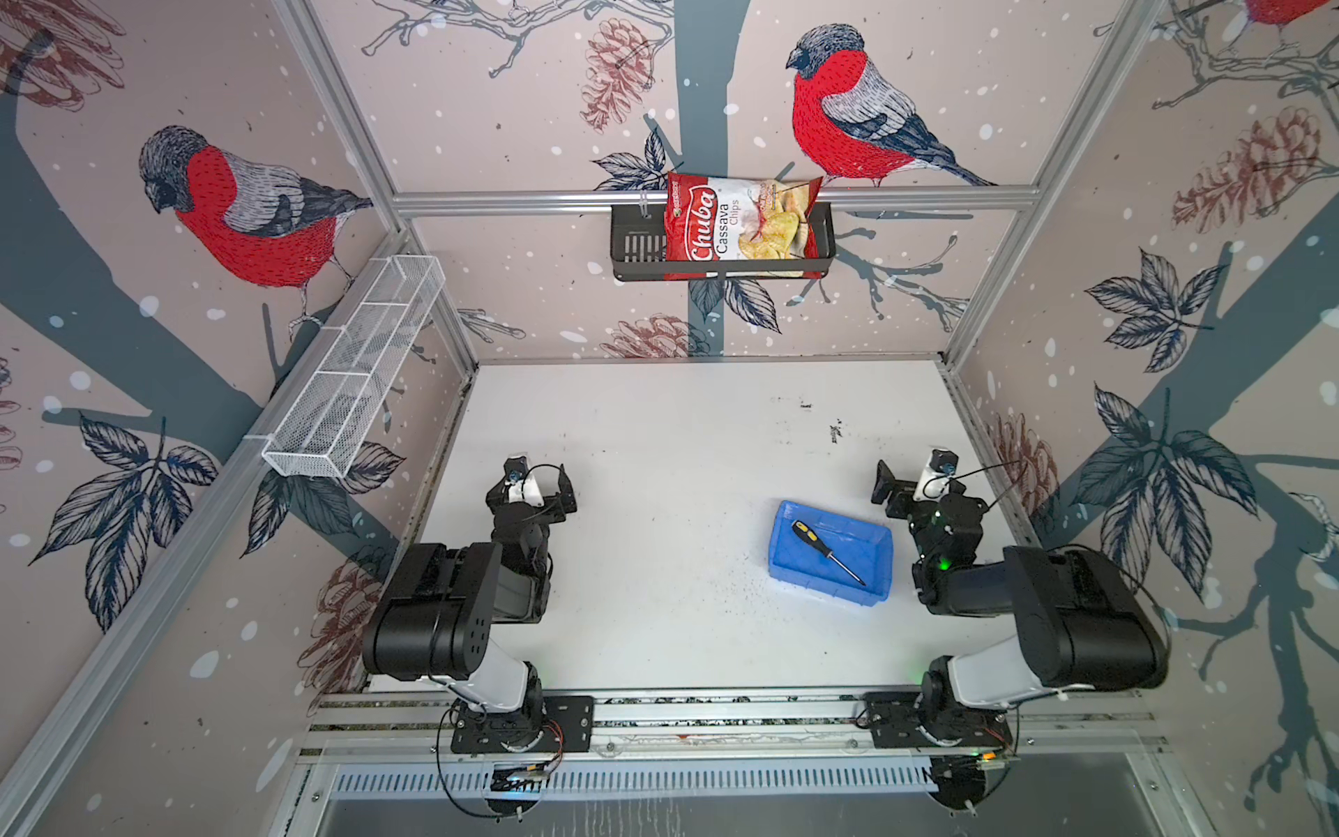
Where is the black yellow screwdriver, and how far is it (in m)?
(807, 533), 0.919 m
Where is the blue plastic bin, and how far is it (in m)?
(867, 549), 0.920 m
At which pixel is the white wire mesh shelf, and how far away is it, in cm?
(322, 435), 70.7 cm
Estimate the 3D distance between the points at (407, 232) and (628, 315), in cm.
47.0
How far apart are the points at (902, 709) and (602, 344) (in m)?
0.94
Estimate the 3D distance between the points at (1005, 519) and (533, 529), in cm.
86.5
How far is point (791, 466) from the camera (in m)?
1.05
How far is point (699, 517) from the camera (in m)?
0.97
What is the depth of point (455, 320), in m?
1.17
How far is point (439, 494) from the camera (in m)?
1.00
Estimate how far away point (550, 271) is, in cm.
108.9
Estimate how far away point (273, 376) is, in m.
0.71
